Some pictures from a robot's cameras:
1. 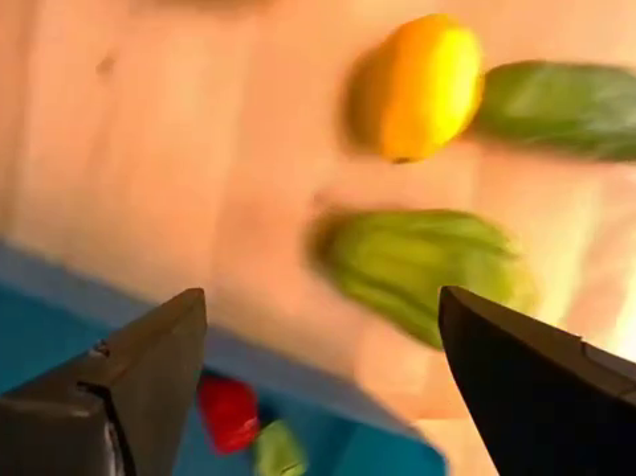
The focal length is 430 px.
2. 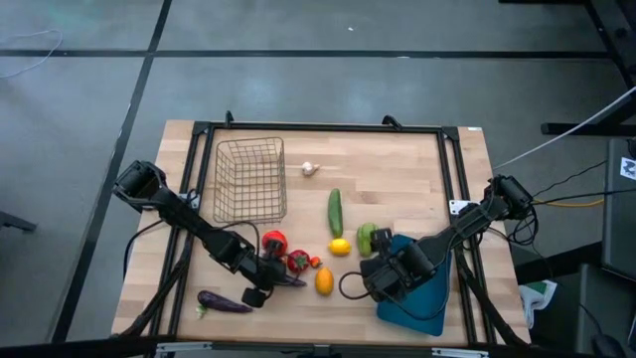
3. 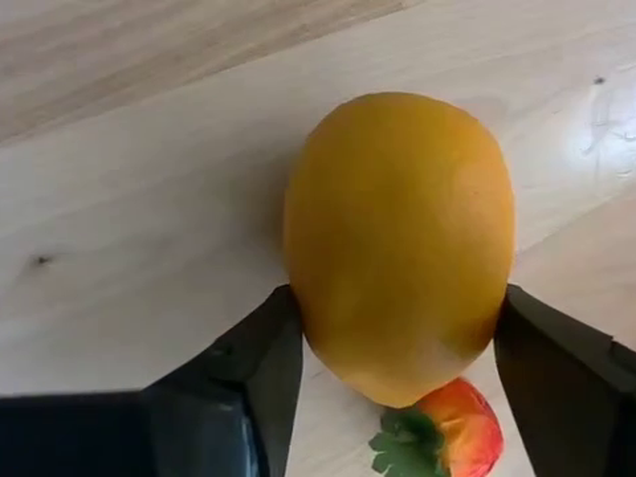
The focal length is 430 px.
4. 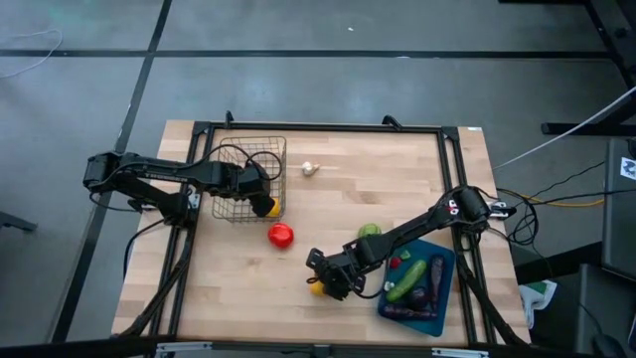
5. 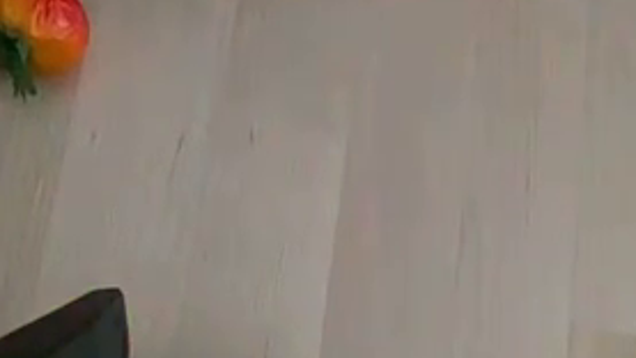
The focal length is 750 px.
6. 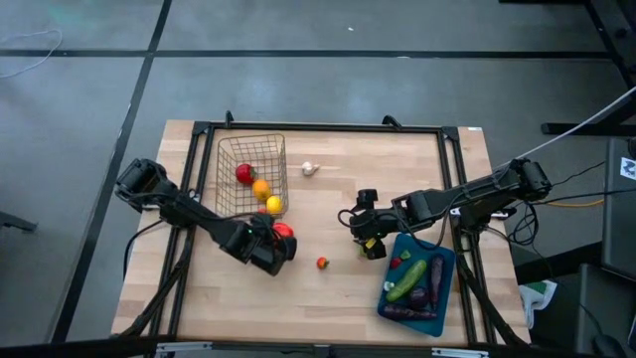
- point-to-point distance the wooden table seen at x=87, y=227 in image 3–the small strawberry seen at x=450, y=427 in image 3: 116 millimetres
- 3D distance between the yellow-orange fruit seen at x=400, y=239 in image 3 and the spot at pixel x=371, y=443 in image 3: 90 millimetres
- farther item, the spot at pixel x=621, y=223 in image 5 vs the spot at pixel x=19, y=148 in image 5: the spot at pixel x=621, y=223 in image 5
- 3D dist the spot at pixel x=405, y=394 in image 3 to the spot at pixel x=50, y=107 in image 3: 118 millimetres
